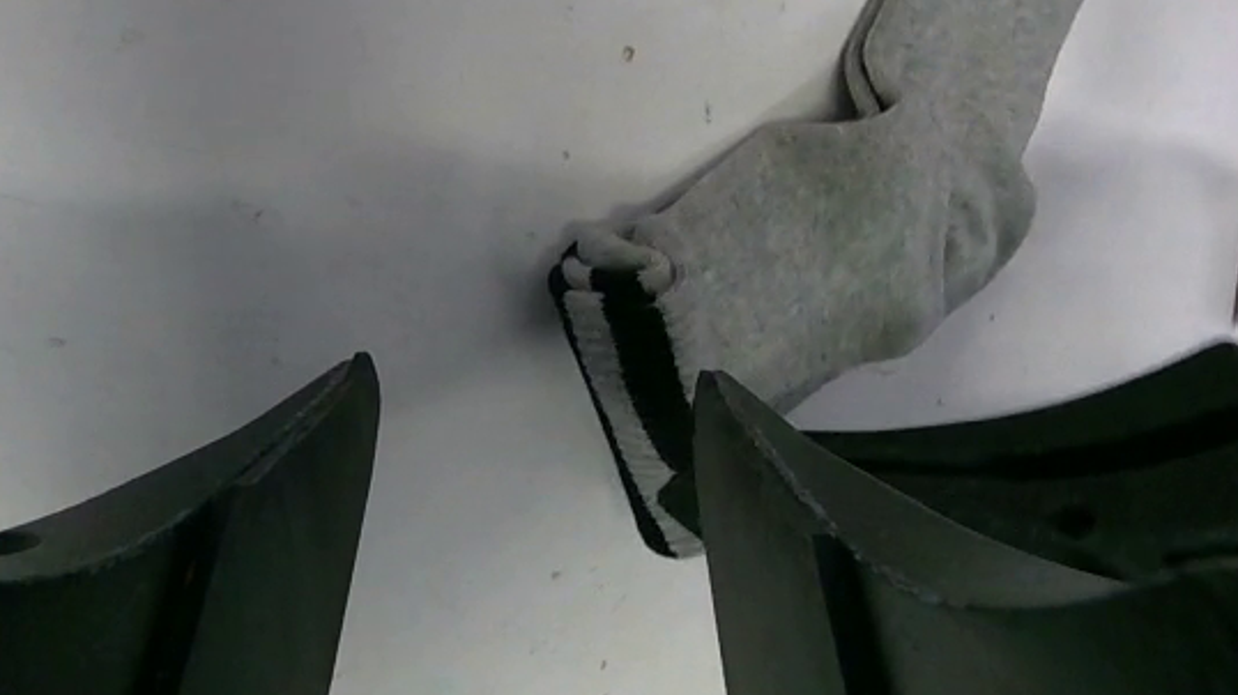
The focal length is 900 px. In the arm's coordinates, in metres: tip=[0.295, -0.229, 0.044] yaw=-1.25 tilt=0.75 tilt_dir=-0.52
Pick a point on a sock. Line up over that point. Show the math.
Sock: at (827, 245)
Spot straight below the gripper: (441, 312)
Gap right in the image ≈ 0.098 m
Gap up in the image ≈ -0.003 m
Image right, in the arm's axes = (cos(yaw), sin(yaw)) = (cos(-1.25), sin(-1.25)) = (0.315, -0.949)
Image up, in the arm's axes = (-sin(yaw), cos(yaw)) = (0.949, 0.315)
Move = gap right × image right + gap up × image up = 0.098 × (0.315, -0.949) + (-0.003) × (0.949, 0.315) = (0.028, -0.094) m
New position = tip + move = (0.295, -0.229) + (0.028, -0.094) = (0.323, -0.323) m
Distance to move = √(0.028² + (-0.094)²) = 0.098 m
Lined up before the move (within 0.02 m)? 0.098 ≥ 0.02, so no
